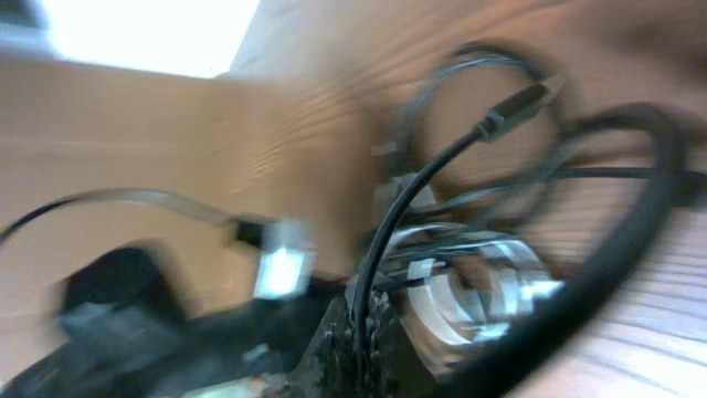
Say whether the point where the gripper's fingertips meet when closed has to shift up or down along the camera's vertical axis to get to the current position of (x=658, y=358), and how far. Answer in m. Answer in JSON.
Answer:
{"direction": "down", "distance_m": 0.032}

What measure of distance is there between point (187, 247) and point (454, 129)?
88.5 centimetres

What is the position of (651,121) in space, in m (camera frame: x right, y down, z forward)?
(0.126, -0.032, 0.148)

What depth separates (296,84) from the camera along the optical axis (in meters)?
0.49

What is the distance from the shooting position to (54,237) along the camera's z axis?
32.07 inches

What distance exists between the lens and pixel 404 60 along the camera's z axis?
289mm

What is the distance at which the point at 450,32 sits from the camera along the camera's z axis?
0.24 m

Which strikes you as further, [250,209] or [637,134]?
[250,209]

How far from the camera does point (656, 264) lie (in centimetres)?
14.8

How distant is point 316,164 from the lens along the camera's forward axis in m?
0.44

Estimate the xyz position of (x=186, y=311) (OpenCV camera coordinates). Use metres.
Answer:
(-0.113, 0.079, 0.246)

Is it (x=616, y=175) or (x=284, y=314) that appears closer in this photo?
(x=616, y=175)

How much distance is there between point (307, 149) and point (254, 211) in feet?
0.91

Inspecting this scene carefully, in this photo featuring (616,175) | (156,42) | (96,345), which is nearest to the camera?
(616,175)

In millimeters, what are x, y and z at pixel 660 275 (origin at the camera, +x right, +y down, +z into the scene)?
(128, 32, 147)

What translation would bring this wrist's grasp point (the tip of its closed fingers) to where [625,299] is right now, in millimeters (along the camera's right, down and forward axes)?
(122, 10, 63)

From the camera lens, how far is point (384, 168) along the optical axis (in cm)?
31.7

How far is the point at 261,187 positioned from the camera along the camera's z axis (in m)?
0.66

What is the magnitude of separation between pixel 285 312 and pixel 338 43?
11.16 inches

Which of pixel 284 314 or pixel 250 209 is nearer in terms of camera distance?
pixel 284 314

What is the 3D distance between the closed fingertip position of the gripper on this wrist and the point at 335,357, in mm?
32

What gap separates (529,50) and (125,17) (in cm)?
84.8

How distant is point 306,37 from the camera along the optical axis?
0.46 meters

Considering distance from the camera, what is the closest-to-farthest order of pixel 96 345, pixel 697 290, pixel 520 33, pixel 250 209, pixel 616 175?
pixel 697 290, pixel 616 175, pixel 520 33, pixel 96 345, pixel 250 209

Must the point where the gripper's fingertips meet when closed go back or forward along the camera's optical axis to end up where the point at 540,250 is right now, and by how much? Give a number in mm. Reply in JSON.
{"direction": "forward", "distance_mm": 97}

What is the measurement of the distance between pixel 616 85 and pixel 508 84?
0.06 metres

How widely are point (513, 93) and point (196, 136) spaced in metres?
0.95
